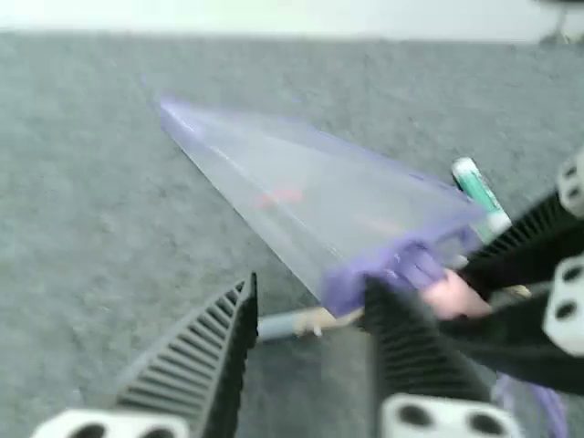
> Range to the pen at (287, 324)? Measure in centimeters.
Around 26.6 cm.
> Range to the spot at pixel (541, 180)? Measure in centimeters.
Around 41.5 cm.
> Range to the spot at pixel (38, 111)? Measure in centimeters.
Around 33.4 cm.
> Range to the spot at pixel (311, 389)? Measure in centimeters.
Around 24.6 cm.
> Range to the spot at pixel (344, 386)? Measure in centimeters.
Around 25.1 cm.
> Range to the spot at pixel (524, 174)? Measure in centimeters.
Around 41.4 cm.
